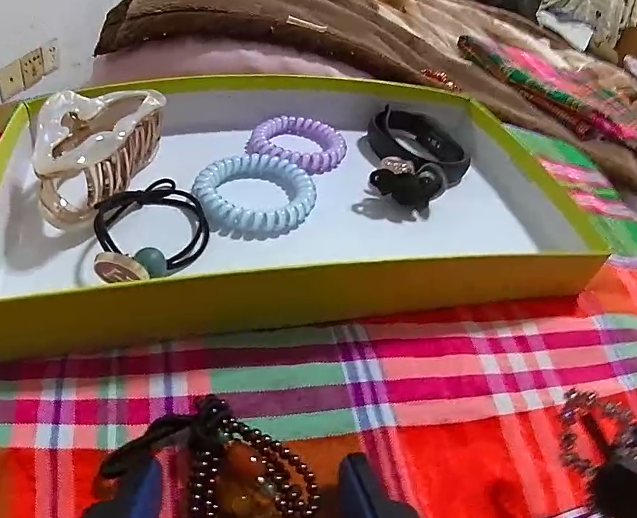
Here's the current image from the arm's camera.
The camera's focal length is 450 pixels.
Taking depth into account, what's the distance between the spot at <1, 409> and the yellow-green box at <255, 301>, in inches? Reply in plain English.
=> The spot at <1, 409> and the yellow-green box at <255, 301> sit about 3.6 inches from each other.
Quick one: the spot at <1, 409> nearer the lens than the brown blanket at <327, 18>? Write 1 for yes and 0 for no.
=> 1
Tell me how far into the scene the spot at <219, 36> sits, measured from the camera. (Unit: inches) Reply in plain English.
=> The depth of the spot at <219, 36> is 15.7 inches.
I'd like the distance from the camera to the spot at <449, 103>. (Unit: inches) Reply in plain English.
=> In this image, the depth of the spot at <449, 103> is roughly 11.2 inches.
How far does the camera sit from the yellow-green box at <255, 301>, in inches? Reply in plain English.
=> The distance between the camera and the yellow-green box at <255, 301> comes out to 5.4 inches.
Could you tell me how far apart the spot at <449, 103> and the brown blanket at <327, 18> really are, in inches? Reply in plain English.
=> The spot at <449, 103> and the brown blanket at <327, 18> sit about 10.0 inches from each other.
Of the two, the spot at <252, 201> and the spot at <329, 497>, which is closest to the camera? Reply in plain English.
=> In the comparison between the spot at <252, 201> and the spot at <329, 497>, the closer to the camera is the spot at <329, 497>.
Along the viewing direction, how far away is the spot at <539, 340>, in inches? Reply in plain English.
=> The camera is separated from the spot at <539, 340> by 7.0 inches.
